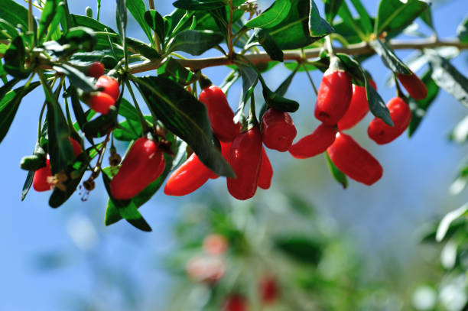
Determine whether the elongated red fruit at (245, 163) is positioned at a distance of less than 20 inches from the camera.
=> Yes
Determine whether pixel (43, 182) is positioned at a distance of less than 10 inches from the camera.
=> Yes
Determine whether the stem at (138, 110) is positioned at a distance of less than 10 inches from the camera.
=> Yes
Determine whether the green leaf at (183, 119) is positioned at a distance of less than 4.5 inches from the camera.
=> No
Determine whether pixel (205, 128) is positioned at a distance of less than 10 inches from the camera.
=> Yes
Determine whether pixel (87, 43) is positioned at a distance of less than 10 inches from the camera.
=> Yes
